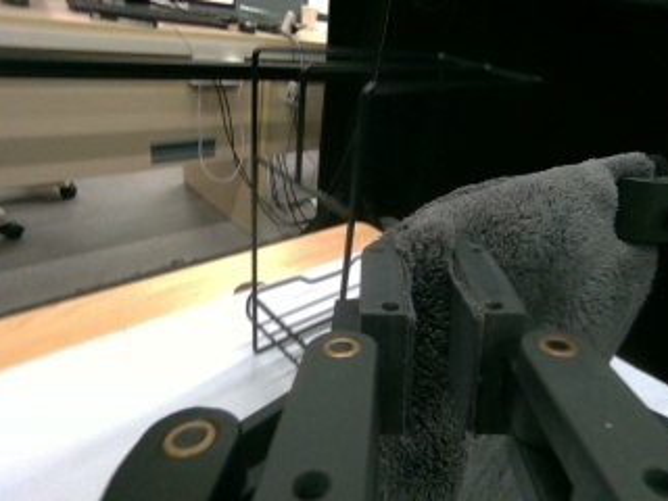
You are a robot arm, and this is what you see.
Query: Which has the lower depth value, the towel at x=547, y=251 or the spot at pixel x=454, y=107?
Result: The towel at x=547, y=251.
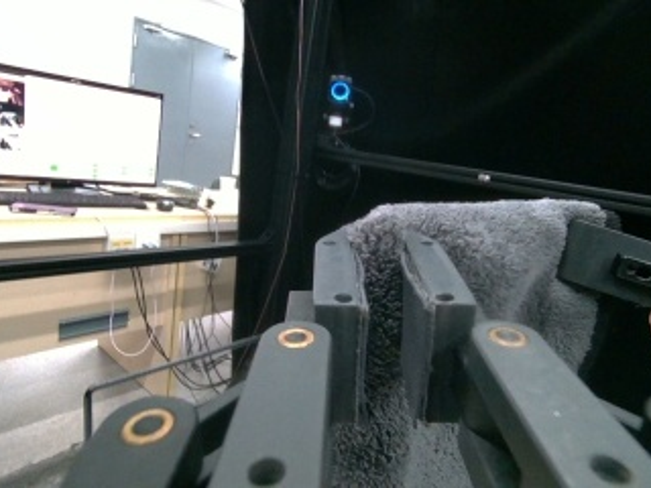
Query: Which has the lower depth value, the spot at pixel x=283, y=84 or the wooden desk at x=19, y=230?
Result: The wooden desk at x=19, y=230.
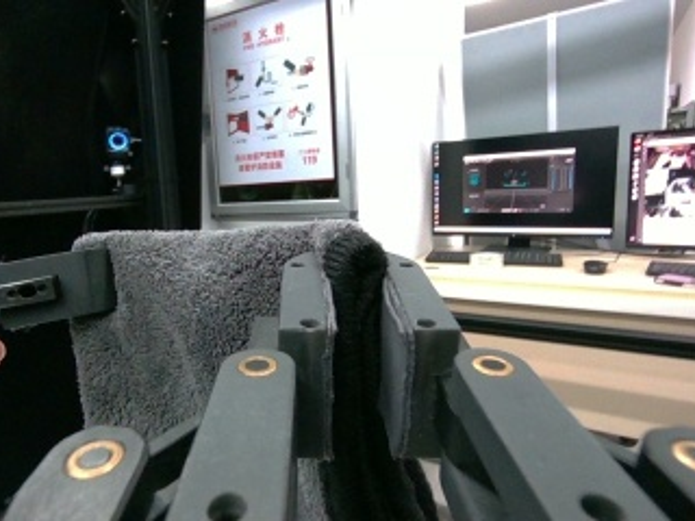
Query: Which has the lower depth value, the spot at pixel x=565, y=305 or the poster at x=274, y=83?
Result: The spot at pixel x=565, y=305.
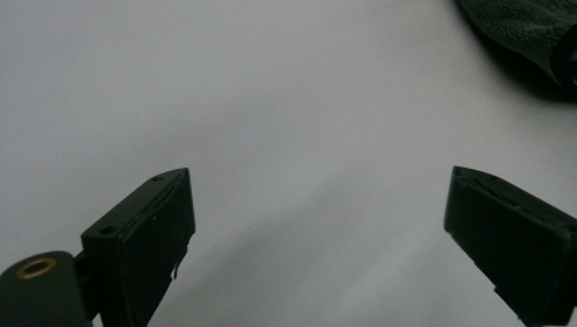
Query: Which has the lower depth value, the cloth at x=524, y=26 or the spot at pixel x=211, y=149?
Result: The spot at pixel x=211, y=149.
